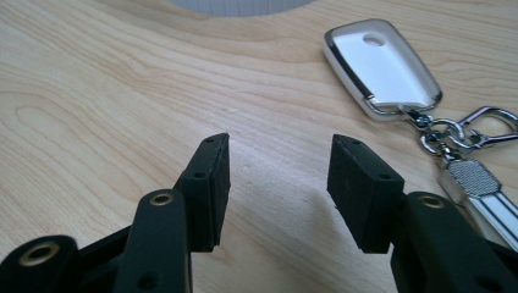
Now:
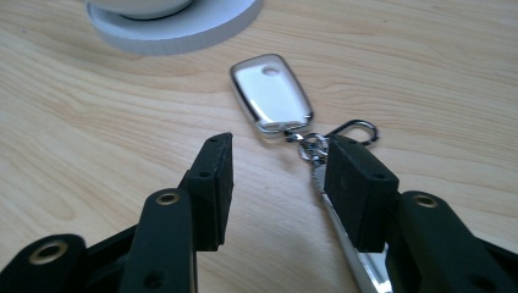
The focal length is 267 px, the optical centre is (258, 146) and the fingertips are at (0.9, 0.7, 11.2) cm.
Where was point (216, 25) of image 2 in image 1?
out of view
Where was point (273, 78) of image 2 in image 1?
[378, 49]
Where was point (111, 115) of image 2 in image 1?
[180, 81]
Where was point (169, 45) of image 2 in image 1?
[244, 5]
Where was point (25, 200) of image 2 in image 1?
[86, 174]
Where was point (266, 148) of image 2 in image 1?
[374, 133]
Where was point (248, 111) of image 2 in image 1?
[354, 87]
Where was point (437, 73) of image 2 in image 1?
out of view
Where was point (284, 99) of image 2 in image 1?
[395, 75]
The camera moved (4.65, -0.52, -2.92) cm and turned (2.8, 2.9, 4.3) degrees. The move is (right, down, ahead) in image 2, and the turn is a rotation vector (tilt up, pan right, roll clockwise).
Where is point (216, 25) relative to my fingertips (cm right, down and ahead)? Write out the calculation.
Same point in image 1: out of view, so can't triangulate
Depth ≈ 21.7 cm
Right of the camera = (x - centre x) × depth / focal length = (216 - 258) × 21.7 / 267 = -3.4 cm
Down from the camera = (y - centre y) × depth / focal length = (25 - 146) × 21.7 / 267 = -9.8 cm
From the fingertips = (right, down, depth) - fingertips = (-3.4, -9.8, 21.7) - (0.9, 0.7, 11.2) = (-4.3, -10.5, 10.5) cm
Between the fingers? no
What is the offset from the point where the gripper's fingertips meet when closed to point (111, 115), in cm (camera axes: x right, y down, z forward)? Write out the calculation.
Same point in image 1: (180, 81)
Lens distortion: small
Without the rotation = (180, 81) rotated by (-2.8, -2.9, -4.3) degrees = (162, 100)
Shift in x = 162 - 111 = 51 px
Pixels from centre = 162 - 258 = -96 px
Depth = (focal length × move right - pixels from centre × move ahead) / shift = (267 × 4.65 - (-96) × (-2.92)) / 51 = (1241.55 - 280.32) / 51 = 961.23 / 51 = 18.8 cm
Right of the camera = (x - centre x) × depth / focal length = (111 - 258) × 18.8 / 267 = -10.4 cm
Down from the camera = (y - centre y) × depth / focal length = (115 - 146) × 18.8 / 267 = -2.2 cm
From the fingertips = (right, down, depth) - fingertips = (-10.4, -2.2, 18.8) - (0.9, 0.7, 11.2) = (-11.3, -2.9, 7.6) cm
Between the fingers? no
